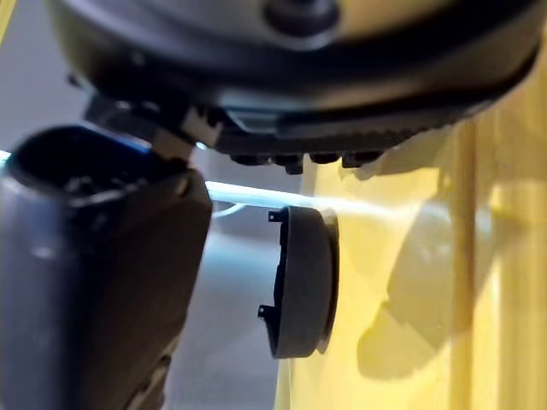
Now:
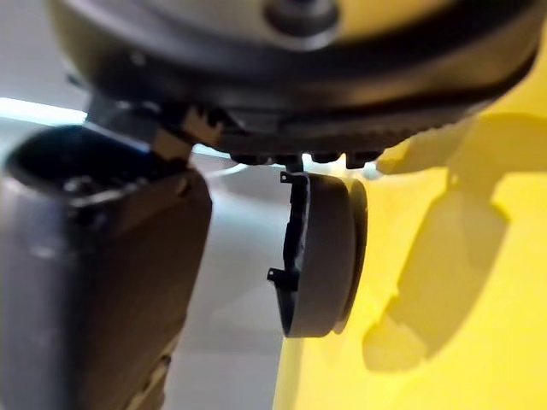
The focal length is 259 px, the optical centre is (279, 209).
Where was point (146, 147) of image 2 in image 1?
on the gripper
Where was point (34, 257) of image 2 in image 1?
on the gripper
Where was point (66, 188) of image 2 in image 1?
on the gripper
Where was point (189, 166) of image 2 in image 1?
on the gripper
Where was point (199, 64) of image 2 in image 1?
on the gripper
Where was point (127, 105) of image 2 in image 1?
on the gripper
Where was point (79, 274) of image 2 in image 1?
on the gripper
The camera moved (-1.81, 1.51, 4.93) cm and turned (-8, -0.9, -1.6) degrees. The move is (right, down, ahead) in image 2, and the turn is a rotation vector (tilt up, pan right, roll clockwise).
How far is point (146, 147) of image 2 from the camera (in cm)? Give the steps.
Same point in image 1: it moves with the camera, so can't triangulate
Estimated depth ≈ 5.0 cm
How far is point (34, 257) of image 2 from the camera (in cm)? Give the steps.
Same point in image 1: it moves with the camera, so can't triangulate
Estimated depth ≈ 3.9 cm
